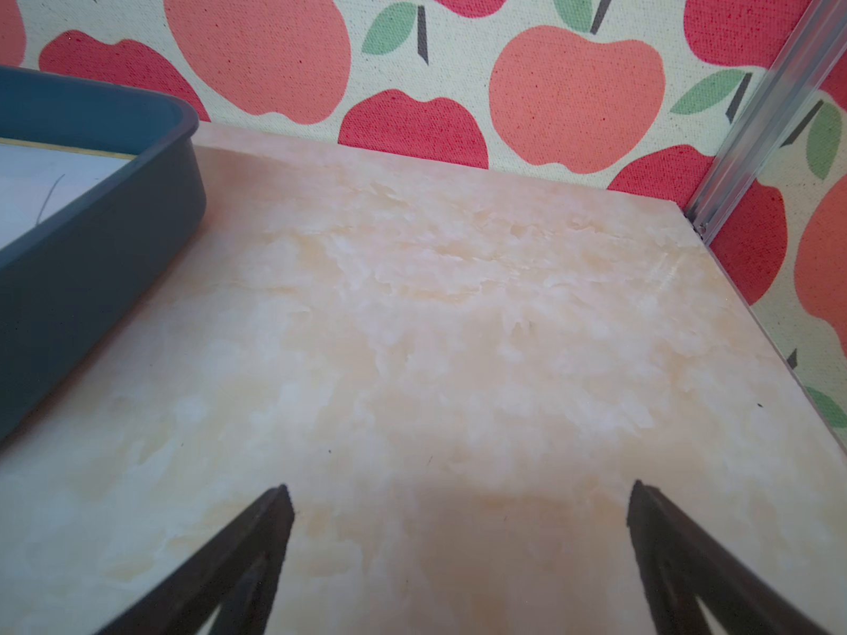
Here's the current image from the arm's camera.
In this wrist-cam shot, is the whiteboard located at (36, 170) on the left or the right side of the fingers? Tell me briefly.
Answer:
Looks like left.
The whiteboard: how far above or below the gripper axis, as the wrist camera sees it in centimeters? Tell me briefly.
Answer:
Shift 6.0 cm up to line up.
What forward distance along the tool axis separates the fingertips from the whiteboard in centimeters? Tell me briefly.
Answer:
About 18.7 cm.
